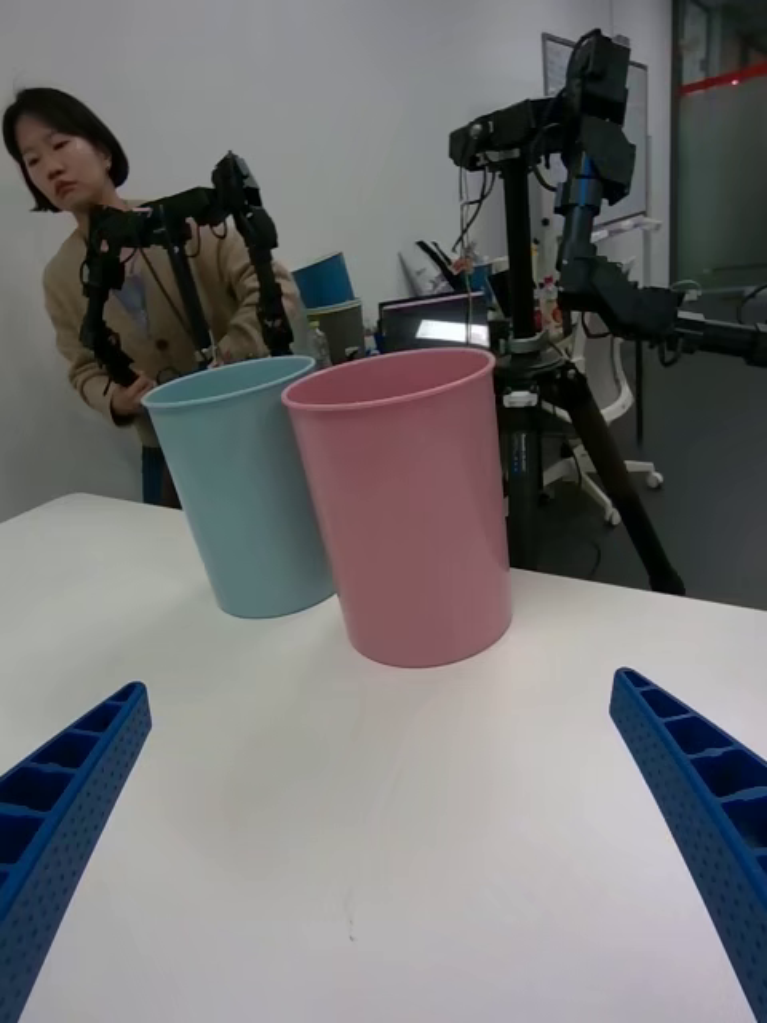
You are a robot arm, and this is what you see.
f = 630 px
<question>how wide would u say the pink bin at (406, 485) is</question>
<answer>13.8 centimeters.</answer>
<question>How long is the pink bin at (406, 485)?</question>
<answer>26.0 centimeters.</answer>
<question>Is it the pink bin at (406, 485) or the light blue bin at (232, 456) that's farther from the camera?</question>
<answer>The light blue bin.</answer>
